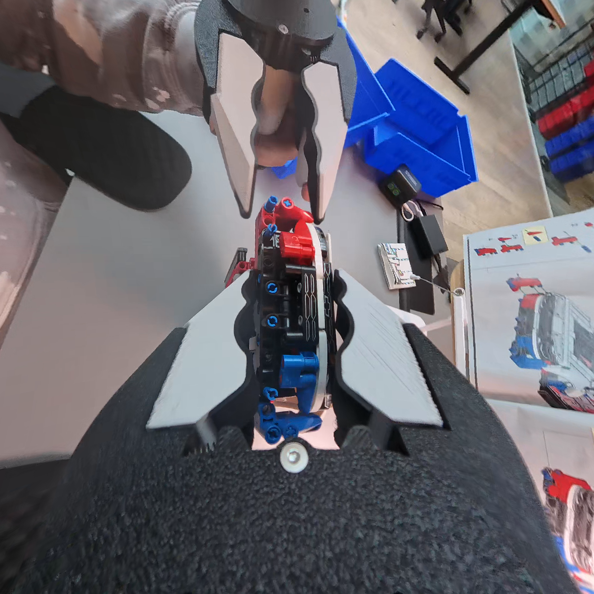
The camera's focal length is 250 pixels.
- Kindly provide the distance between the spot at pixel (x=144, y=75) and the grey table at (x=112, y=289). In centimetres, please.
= 23.0
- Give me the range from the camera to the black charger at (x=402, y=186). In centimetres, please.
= 56.2
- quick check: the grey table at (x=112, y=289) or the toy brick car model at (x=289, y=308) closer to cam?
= toy brick car model
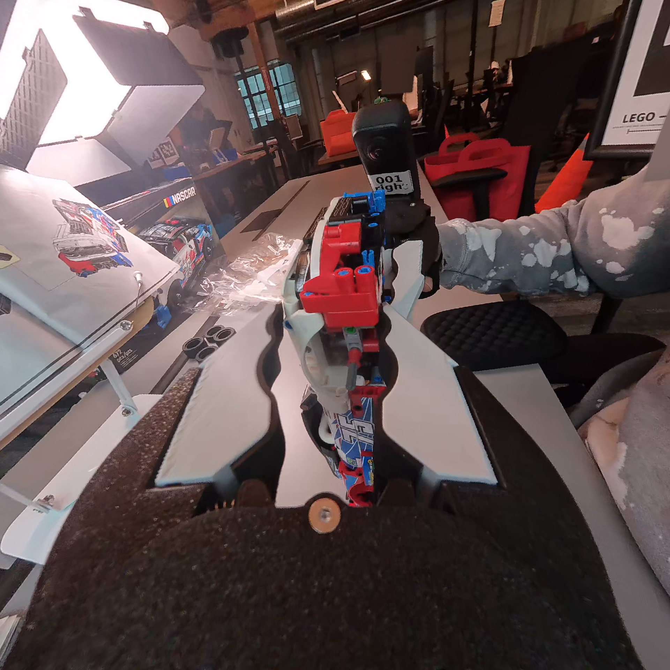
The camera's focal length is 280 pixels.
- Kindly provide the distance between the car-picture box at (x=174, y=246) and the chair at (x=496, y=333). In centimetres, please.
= 65.8
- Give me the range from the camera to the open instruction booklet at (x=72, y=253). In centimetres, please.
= 32.4
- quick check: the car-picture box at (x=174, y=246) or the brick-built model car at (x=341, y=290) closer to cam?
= brick-built model car
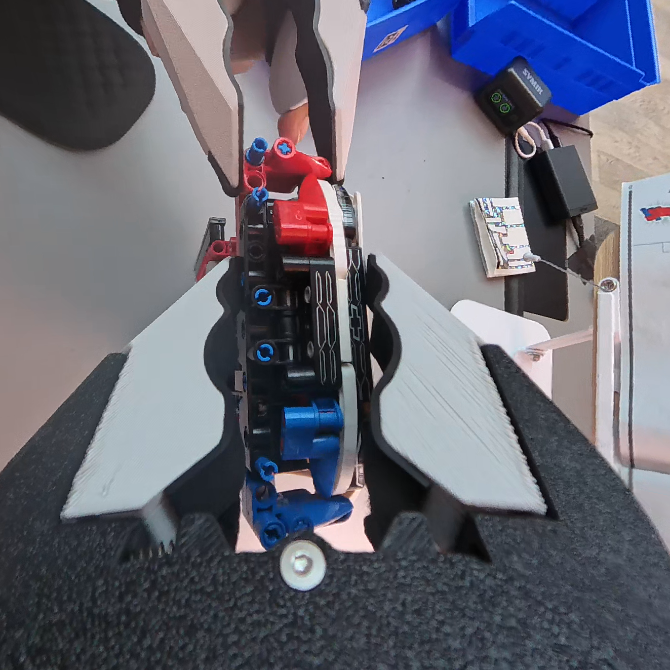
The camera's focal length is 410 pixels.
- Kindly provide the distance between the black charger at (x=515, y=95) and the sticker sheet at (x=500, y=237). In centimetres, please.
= 18.4
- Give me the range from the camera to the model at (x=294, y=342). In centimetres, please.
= 12.3
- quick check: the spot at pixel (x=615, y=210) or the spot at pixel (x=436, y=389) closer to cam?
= spot at pixel (x=436, y=389)
